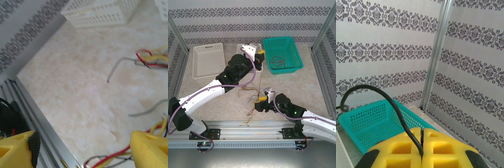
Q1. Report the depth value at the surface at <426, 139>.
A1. about 74 mm

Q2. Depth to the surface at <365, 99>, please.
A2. about 600 mm

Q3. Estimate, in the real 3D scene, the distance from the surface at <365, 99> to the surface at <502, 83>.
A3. about 576 mm

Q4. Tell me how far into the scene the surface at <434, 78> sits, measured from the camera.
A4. about 804 mm

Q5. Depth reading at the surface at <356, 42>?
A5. about 479 mm

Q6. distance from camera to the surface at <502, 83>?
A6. about 545 mm

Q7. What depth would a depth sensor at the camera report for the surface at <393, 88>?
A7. about 681 mm

